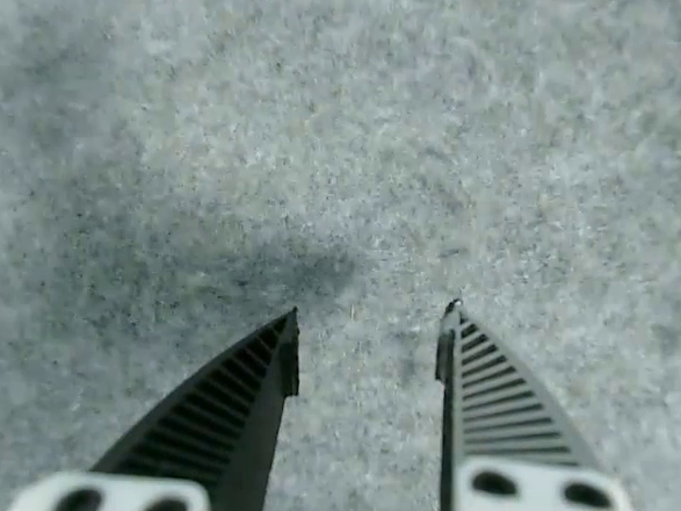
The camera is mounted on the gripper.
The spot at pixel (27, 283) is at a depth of 18.4 cm.
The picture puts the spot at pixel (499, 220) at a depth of 15.8 cm.
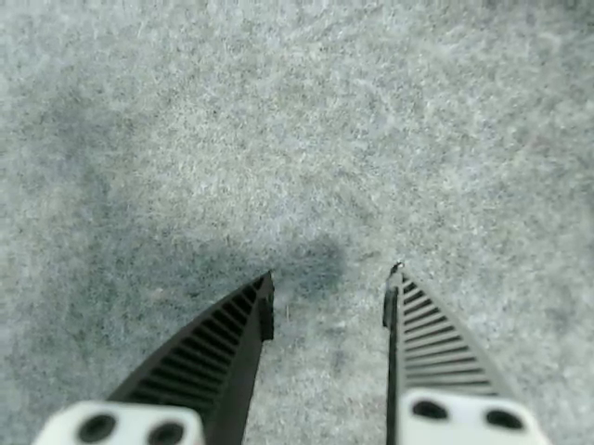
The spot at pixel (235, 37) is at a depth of 16.6 cm.
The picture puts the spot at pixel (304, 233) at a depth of 15.4 cm.
